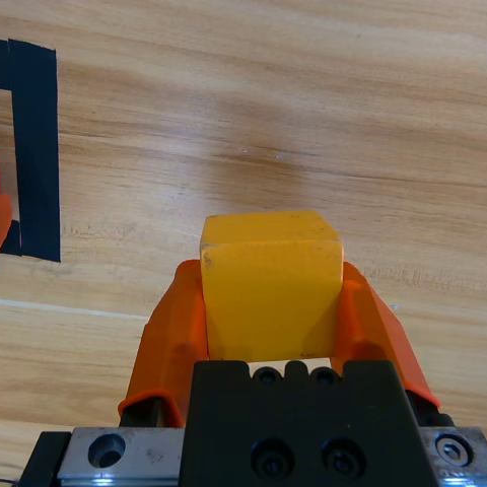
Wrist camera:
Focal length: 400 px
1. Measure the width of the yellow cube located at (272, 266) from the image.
4.0 cm wide.
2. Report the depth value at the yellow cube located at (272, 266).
11.3 cm from the camera.
